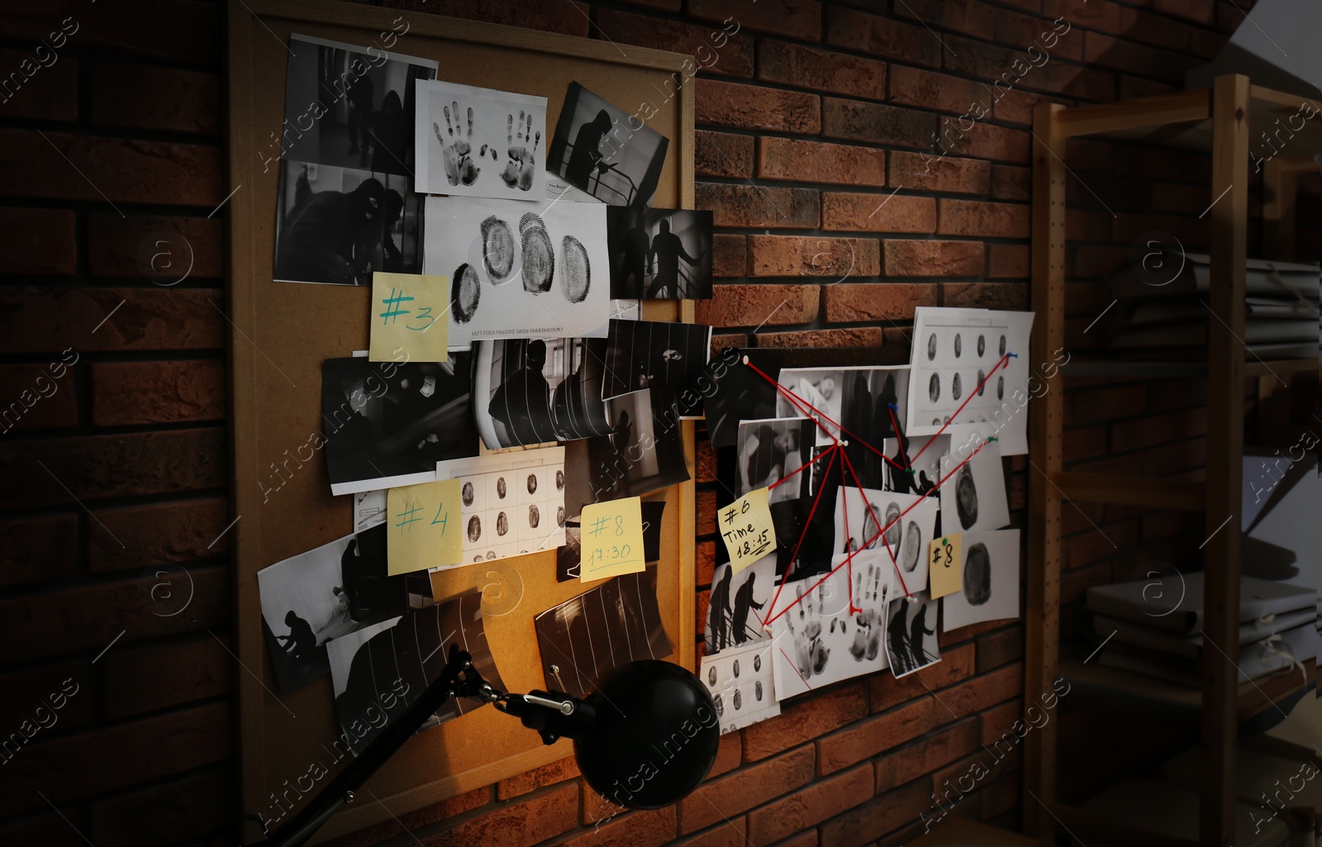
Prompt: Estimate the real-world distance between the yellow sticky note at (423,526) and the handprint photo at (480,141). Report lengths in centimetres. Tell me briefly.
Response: Around 35.8 centimetres, point to point.

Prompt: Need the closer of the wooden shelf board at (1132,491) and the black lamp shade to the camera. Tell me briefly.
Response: The black lamp shade.

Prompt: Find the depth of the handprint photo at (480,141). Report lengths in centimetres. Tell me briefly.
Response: 100.8 centimetres.

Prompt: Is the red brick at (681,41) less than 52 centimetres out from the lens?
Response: no

